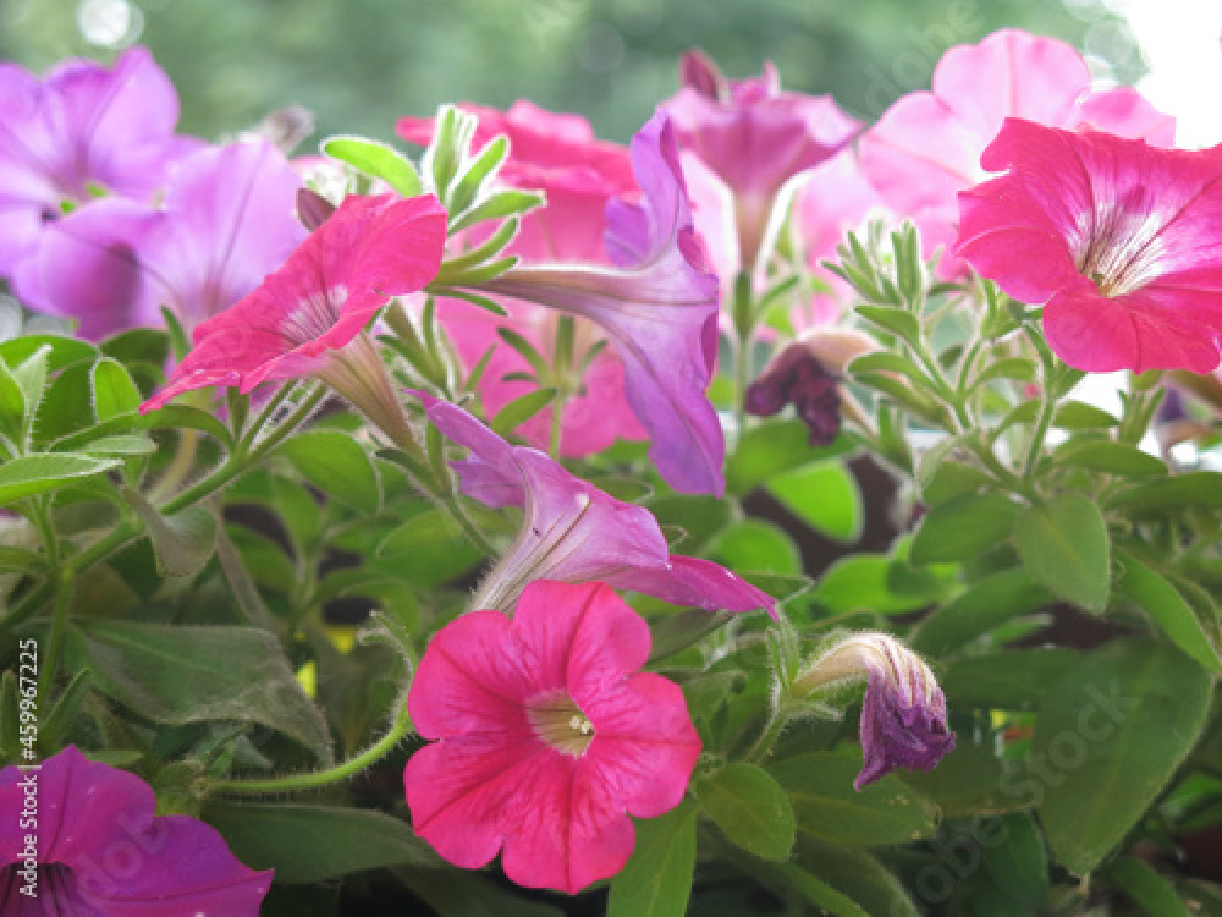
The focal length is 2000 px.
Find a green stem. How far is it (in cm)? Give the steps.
Pixel: (331, 771)
Edge pixels: (213, 791), (409, 732)
Size in the image = sqrt((409 - 213)^2 + (791 - 732)^2) = 205 px
Real size: about 3.6 cm
Depth = focal length * real size / size in the image = 2000 * 3.6 / 205 = 35.1 cm
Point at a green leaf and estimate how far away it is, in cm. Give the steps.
Pixel: (199, 676)
Edge pixels: (67, 641), (321, 715)
Size in the image = sqrt((321 - 67)^2 + (715 - 641)^2) = 265 px
Real size: about 4.9 cm
Depth = focal length * real size / size in the image = 2000 * 4.9 / 265 = 37.0 cm
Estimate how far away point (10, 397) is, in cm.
36.3
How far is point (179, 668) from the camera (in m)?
0.374
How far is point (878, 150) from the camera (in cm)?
43.9
